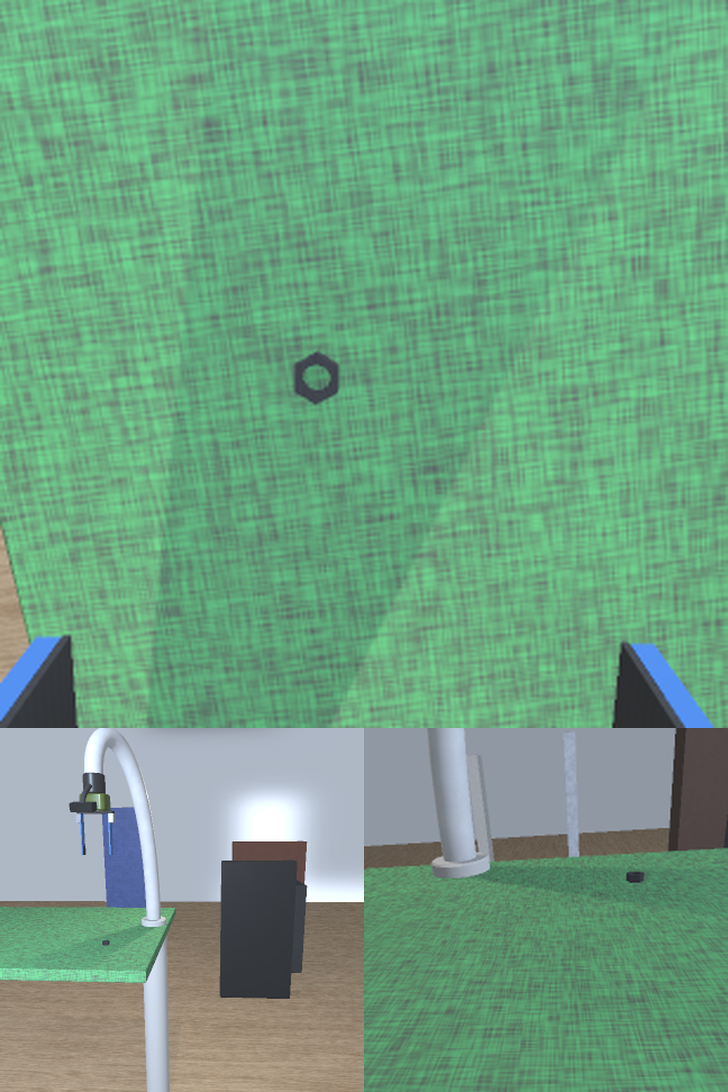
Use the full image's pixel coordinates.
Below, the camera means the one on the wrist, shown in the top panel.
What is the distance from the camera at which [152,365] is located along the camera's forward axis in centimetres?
37.3

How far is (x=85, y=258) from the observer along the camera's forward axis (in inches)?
14.42

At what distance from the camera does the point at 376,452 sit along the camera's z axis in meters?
0.380

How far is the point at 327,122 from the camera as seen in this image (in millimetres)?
360

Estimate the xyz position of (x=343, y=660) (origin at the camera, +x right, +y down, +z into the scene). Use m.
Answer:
(-0.010, 0.143, 0.394)

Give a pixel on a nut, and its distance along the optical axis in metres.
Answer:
[301,382], 0.365 metres

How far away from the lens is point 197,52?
1.167 ft

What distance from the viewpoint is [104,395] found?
1.228 ft

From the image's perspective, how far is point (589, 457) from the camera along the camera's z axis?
382 millimetres

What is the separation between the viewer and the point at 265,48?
0.356 metres
